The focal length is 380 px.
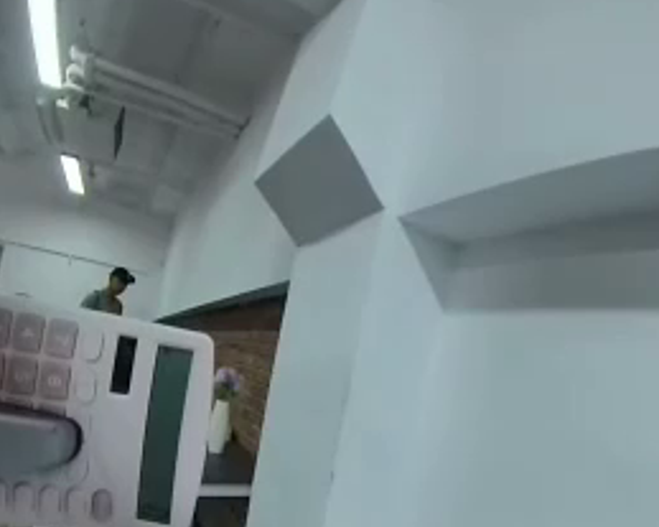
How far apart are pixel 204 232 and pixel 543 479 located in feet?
10.066

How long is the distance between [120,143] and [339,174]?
12.576ft

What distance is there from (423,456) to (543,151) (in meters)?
0.595

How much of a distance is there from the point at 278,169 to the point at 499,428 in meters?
0.761

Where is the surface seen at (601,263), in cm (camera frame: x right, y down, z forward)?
(41.8, -2.3, 51.8)

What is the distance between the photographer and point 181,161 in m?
4.296

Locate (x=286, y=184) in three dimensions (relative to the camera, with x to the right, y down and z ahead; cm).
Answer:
(-10.6, -19.5, 97.0)

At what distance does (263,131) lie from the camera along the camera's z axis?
2437mm

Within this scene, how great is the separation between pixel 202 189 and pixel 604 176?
403.9 cm

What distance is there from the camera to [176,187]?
4854mm

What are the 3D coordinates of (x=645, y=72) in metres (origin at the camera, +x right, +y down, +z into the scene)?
(0.382, -0.274, 0.397)

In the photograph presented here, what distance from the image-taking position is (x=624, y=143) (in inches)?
15.50

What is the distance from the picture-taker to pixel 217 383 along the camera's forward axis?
1.437m

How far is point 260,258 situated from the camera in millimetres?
1633

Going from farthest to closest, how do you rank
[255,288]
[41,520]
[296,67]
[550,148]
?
[255,288], [296,67], [550,148], [41,520]

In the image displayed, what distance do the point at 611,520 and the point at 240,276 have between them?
5.583 feet

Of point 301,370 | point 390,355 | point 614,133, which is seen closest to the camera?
point 614,133

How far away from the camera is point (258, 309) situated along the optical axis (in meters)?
1.930

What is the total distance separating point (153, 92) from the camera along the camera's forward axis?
2824mm

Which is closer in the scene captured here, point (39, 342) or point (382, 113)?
point (39, 342)

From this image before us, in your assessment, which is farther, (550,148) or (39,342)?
(550,148)

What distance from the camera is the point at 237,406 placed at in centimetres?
181.1
